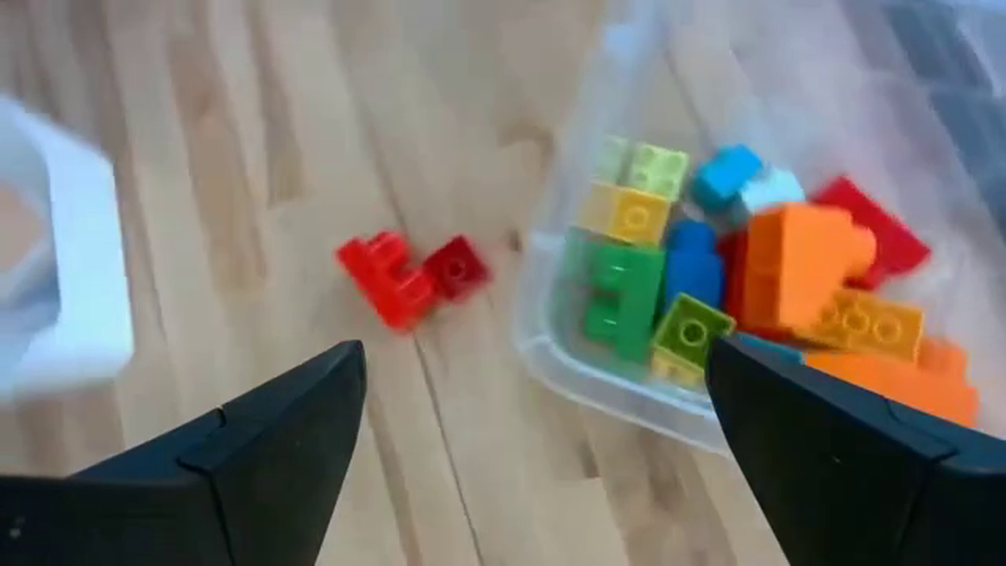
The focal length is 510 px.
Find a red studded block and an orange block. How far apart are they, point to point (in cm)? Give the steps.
Red studded block: at (456, 268), depth ≈ 32.1 cm
Orange block: at (811, 250), depth ≈ 25.5 cm
Offset in the image plane ≈ 18.4 cm
Depth offset = 32.1 - 25.5 = 6.6 cm
Total distance = √(offset in the image plane² + depth offset²) = √(18.4² + 6.6²) = 19.5 cm
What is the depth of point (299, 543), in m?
0.078
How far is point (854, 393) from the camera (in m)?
0.078
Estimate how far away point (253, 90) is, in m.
0.386
